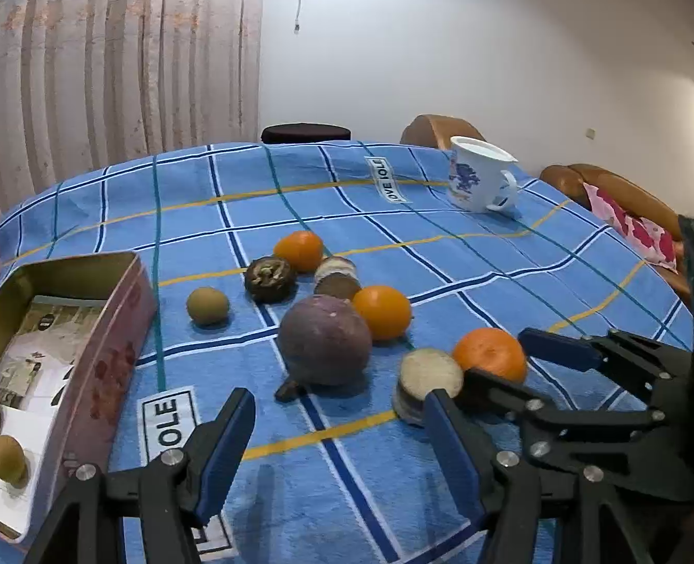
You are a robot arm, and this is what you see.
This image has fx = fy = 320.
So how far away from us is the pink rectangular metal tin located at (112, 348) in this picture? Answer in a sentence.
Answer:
Relative to the camera, the pink rectangular metal tin located at (112, 348) sits at a depth of 0.14 meters.
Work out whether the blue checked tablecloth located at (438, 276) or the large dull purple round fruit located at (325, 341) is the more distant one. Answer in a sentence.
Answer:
Out of the blue checked tablecloth located at (438, 276) and the large dull purple round fruit located at (325, 341), the one further from the camera is the blue checked tablecloth.
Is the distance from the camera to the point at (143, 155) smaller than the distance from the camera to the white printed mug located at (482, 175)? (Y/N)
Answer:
N.
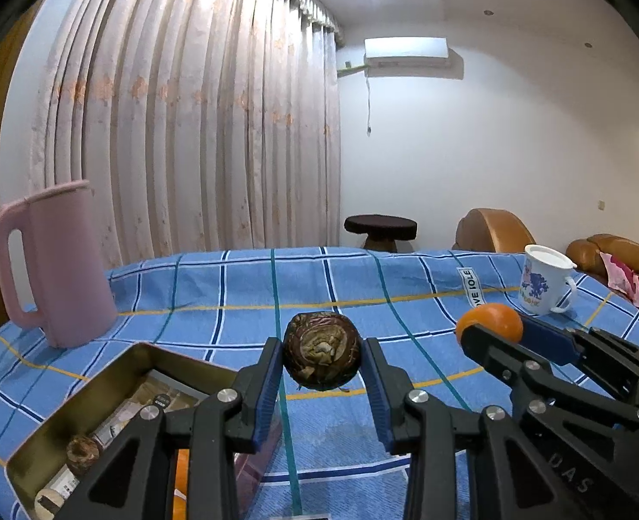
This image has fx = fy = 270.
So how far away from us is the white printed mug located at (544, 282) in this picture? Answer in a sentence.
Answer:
Relative to the camera, the white printed mug located at (544, 282) sits at a depth of 0.30 meters.
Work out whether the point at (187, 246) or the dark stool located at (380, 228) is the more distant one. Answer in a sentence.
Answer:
Out of the point at (187, 246) and the dark stool located at (380, 228), the one further from the camera is the dark stool located at (380, 228).
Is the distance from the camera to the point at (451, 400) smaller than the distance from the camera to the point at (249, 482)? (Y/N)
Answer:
N.
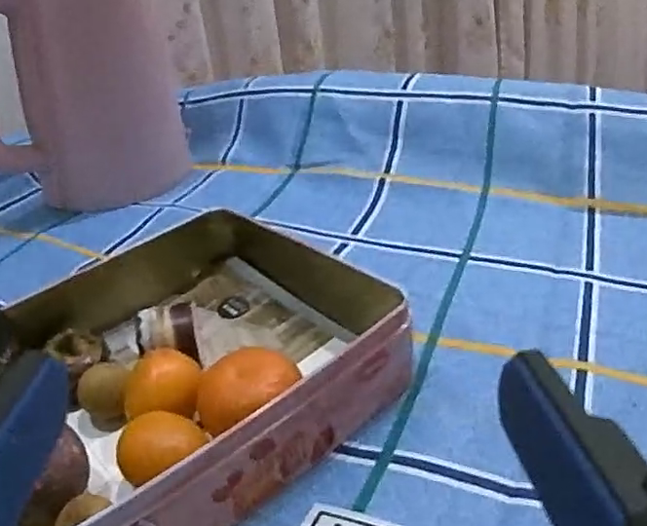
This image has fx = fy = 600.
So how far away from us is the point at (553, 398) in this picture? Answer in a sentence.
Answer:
Relative to the camera, the point at (553, 398) sits at a depth of 0.10 meters.
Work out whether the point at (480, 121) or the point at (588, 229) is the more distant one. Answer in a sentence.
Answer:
Out of the point at (480, 121) and the point at (588, 229), the one further from the camera is the point at (480, 121).
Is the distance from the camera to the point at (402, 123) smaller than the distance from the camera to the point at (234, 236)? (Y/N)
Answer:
N.
